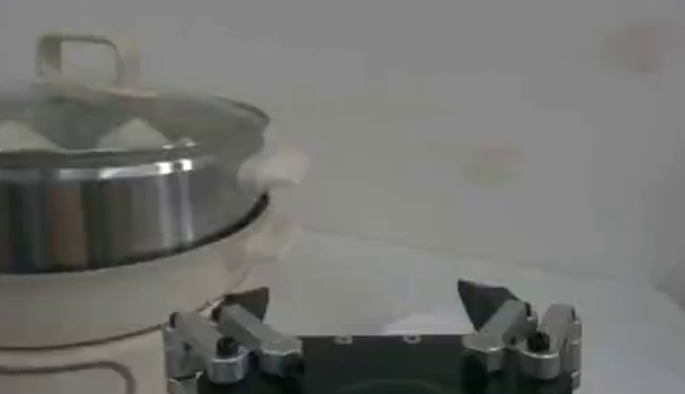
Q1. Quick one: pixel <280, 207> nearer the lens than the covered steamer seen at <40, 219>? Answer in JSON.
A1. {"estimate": false}

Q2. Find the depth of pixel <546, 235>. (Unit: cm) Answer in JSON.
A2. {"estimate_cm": 67.3}

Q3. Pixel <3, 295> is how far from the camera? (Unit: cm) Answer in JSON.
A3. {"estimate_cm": 27.2}

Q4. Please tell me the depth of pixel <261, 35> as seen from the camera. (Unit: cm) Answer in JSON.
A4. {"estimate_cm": 67.4}

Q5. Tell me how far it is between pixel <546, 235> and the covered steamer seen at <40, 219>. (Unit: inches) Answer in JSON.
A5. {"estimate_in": 24.5}

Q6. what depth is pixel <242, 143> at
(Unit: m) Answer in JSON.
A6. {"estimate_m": 0.336}

